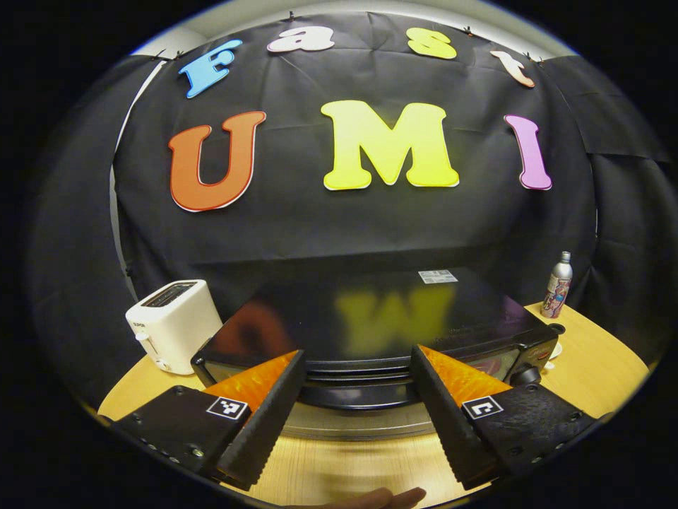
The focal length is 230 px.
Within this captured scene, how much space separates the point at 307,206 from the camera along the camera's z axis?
1.639ft

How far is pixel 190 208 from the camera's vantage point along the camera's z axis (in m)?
0.50

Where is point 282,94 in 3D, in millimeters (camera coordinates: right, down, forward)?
(-163, -479, 439)

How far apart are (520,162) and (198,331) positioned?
92.2cm

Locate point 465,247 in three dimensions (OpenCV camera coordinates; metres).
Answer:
(0.318, -0.021, 0.504)

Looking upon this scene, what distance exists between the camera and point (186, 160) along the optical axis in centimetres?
47.0

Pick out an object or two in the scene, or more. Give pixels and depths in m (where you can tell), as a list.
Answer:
- wooden table (590, 360)
- white toaster (173, 325): 0.275 m
- metal bottle (558, 286)
- black electric oven (378, 318): 0.194 m

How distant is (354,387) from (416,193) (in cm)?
47.4

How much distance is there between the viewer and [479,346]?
0.13 metres

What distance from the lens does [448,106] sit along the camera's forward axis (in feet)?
1.42

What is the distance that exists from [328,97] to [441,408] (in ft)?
2.15

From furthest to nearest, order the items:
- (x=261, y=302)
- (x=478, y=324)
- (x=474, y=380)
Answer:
1. (x=261, y=302)
2. (x=478, y=324)
3. (x=474, y=380)

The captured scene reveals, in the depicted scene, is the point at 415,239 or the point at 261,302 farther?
the point at 415,239

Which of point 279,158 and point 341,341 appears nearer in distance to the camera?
point 341,341

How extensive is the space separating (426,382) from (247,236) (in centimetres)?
51.3

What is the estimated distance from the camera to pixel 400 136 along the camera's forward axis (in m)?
0.46

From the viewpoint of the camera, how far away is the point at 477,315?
6.75 inches

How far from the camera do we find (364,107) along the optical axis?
44.5 centimetres
